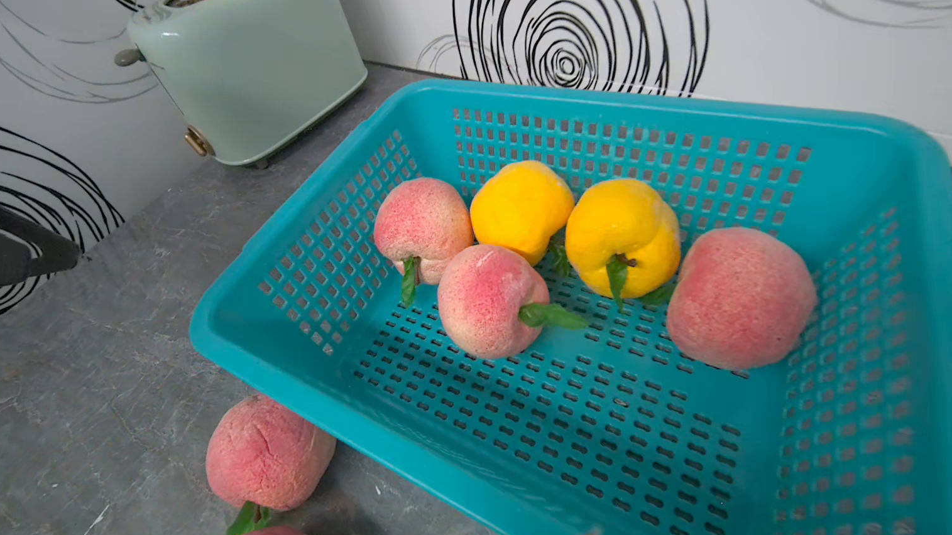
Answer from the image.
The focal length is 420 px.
> Seen in this image, does the pink peach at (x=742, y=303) lie left or right of the gripper?
right
> which way do i move the gripper sideways to get away from the teal basket at (x=796, y=497)?
left
> is the teal basket at (x=796, y=497) down or up from the pink peach in the photo? one word answer
down
> If the gripper were moved 20 cm forward, would its fingertips stop short of the teal basket at (x=796, y=497)?
no
